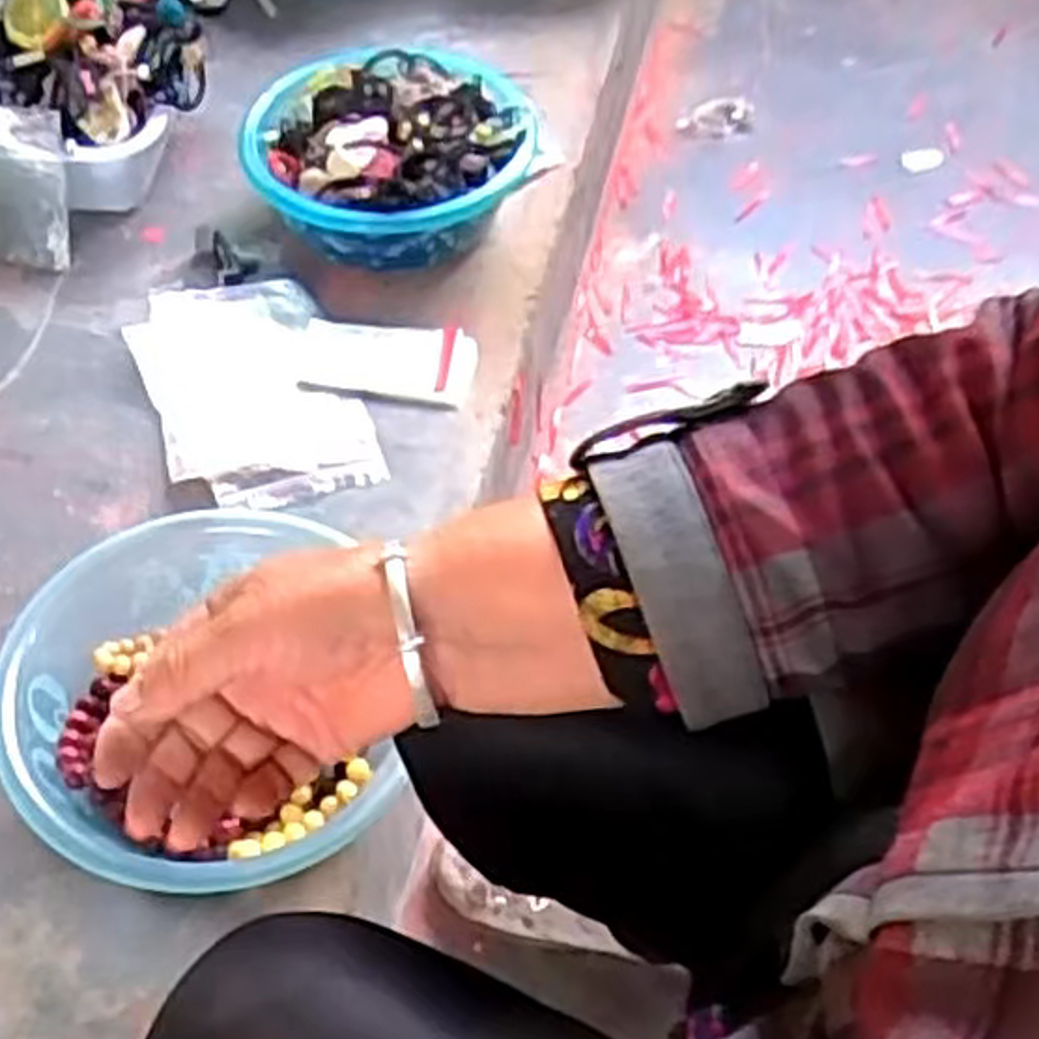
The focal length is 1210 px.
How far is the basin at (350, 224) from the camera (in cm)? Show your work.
Edge pixels: (238, 157), (539, 157)
Real size ≈ 23.8 cm
Apparent size = 539 − 238 = 301 px
Distance from the camera = focal length × real size ÷ apparent size = 1210 × 23.8 ÷ 301 = 95.7 cm
